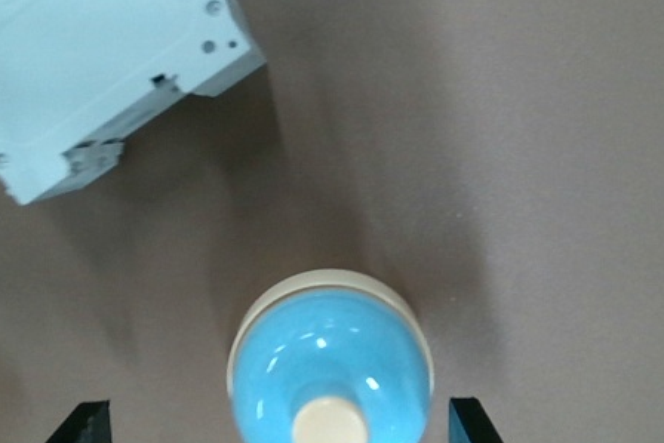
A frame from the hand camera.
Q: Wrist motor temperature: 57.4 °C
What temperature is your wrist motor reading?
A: My wrist motor is reading 57.4 °C.
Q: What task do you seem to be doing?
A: I seem to be reaching toward a shiny blue, bell-like object with my gripper open, perhaps to press it or pick it up.
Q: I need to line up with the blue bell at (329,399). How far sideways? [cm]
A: Right: 1.4cm.
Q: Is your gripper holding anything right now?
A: No, the gripper's fingers are apart and don't appear to be holding anything.
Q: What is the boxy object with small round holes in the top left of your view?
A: A white plastic device housing
